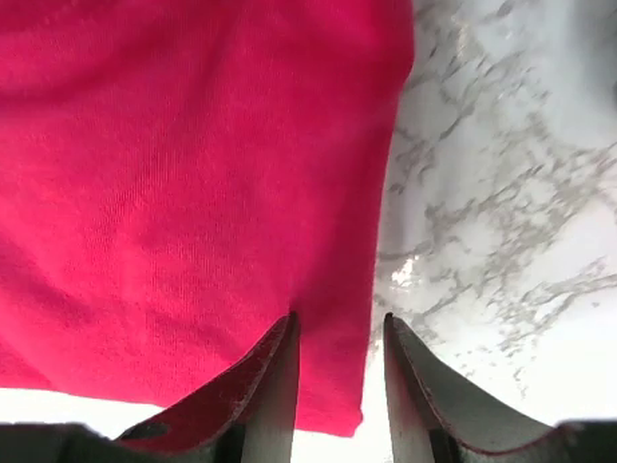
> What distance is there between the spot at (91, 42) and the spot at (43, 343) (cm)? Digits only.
9.5
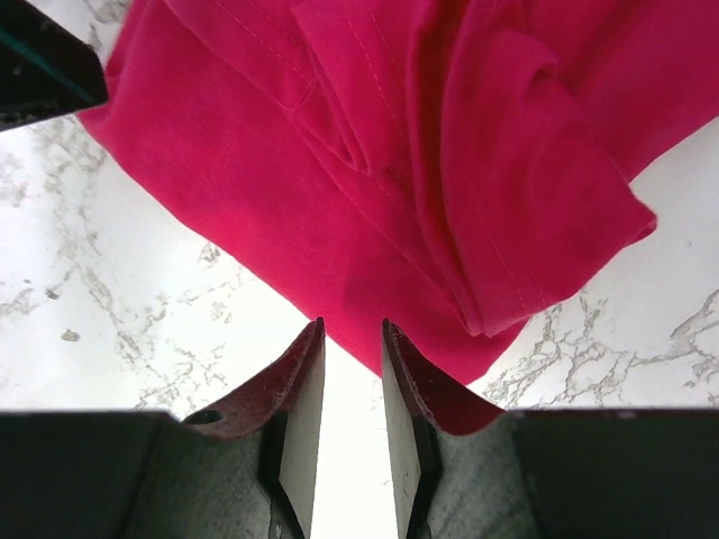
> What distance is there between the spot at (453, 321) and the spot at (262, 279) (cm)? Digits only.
8.1
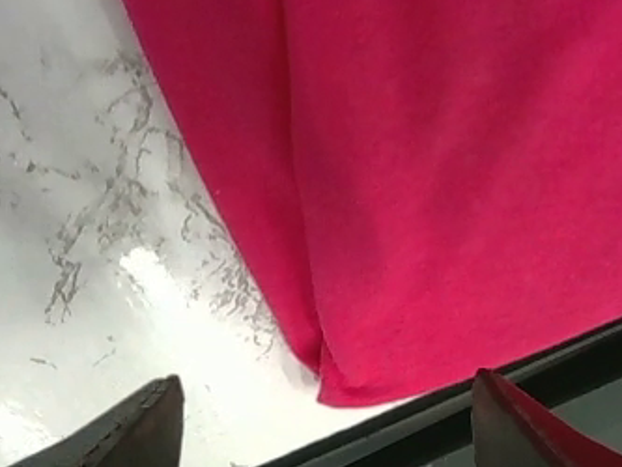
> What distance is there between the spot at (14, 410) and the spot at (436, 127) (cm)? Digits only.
12.3
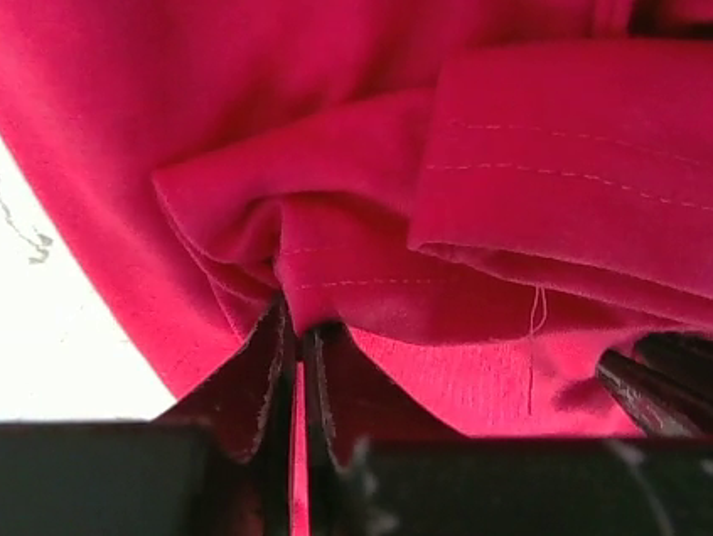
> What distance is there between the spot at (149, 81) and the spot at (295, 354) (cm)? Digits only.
5.3
